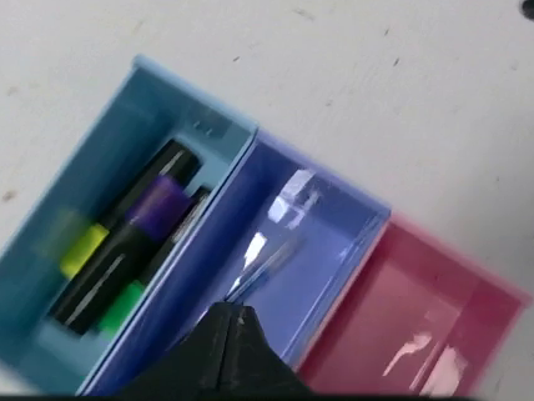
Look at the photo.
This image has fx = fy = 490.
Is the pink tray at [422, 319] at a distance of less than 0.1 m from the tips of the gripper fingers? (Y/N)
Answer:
N
